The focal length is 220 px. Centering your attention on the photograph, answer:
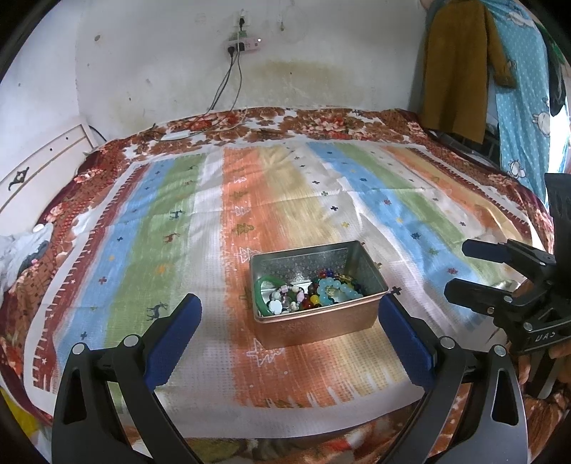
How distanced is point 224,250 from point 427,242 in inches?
15.08

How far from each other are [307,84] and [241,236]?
103.0cm

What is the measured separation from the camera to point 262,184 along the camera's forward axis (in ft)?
1.75

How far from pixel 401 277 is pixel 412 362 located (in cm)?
25.9

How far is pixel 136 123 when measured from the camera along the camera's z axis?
857 mm

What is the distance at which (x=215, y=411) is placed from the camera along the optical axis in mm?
156

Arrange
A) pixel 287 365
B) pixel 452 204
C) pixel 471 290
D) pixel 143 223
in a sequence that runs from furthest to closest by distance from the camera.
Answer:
pixel 452 204
pixel 143 223
pixel 287 365
pixel 471 290

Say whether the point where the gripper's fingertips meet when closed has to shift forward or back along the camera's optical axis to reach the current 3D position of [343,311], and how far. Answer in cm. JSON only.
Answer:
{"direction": "forward", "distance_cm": 7.2}

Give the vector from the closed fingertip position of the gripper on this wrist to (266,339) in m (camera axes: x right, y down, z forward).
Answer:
(-0.024, 0.074, 0.081)

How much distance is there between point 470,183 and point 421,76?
3.236ft

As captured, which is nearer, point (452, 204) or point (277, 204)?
point (277, 204)

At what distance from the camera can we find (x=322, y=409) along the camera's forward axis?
160mm

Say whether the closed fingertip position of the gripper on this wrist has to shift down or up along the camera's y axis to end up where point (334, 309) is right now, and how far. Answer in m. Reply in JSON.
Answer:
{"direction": "down", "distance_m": 0.035}

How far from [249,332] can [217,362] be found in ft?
0.18

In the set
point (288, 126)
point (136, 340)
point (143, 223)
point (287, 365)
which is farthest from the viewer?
point (288, 126)

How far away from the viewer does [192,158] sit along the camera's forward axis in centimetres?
67.7

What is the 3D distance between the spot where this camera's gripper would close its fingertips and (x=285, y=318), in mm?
75

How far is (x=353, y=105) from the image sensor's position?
1.10 metres

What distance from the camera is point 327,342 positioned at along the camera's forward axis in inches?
9.13

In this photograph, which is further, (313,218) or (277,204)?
(277,204)

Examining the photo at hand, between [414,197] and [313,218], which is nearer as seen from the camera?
[313,218]

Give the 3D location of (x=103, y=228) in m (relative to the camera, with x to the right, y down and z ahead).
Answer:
(-0.447, -0.018, 0.387)

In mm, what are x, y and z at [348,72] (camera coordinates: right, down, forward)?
(339, -926, 964)

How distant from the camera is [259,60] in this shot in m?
0.84

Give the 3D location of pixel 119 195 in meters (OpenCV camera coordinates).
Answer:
(-0.506, -0.119, 0.502)

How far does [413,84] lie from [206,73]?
4.234 ft

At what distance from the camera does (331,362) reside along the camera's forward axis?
209mm
